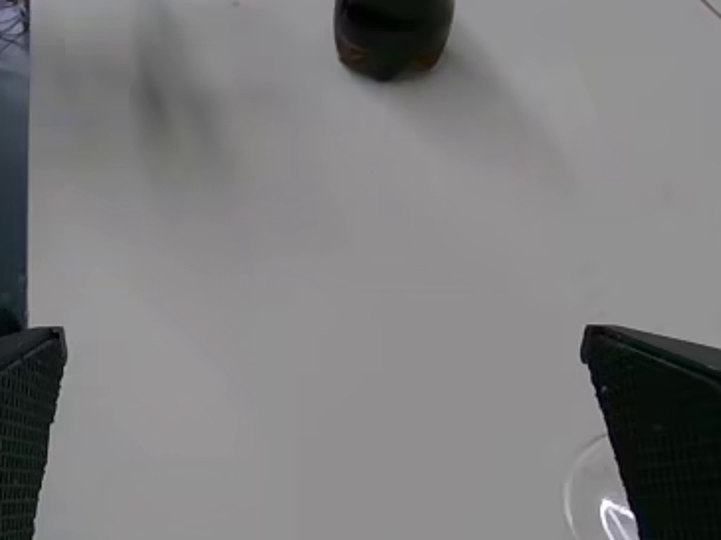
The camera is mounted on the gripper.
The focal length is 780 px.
(1) Estimate depth: the surface at (24, 418).
Solution: 8.3 cm
(2) When you look at this picture and think about how far things are from the camera, which would you say is nearer, the surface at (173, 165) or the surface at (452, 56)?
Solution: the surface at (173, 165)
(3) distance from the surface at (129, 105) to the surface at (646, 537)?
Solution: 33.5 cm
(4) Could you estimate how far the surface at (66, 293) is from the camera?
Solution: 29.5 cm
(5) The surface at (646, 537) is how far from the camera?
Solution: 9.3 cm
(6) What's the camera's distance to the surface at (129, 105)?
Solution: 37.2 cm
(7) please estimate depth for the surface at (674, 432)
Solution: 8.8 cm
